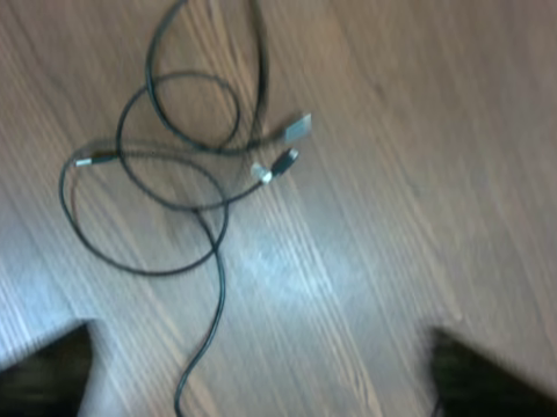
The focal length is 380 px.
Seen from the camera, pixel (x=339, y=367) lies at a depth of 40.5 centimeters.
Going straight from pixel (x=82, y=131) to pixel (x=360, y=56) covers 27.9 centimeters.
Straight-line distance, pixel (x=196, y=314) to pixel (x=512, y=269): 35.0 centimeters.
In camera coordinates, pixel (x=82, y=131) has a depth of 34.5 centimeters.
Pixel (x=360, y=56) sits 37.9 centimeters from the camera.
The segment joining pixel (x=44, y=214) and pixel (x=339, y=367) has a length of 33.5 centimeters.
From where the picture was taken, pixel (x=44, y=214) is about 34.6 centimeters away.
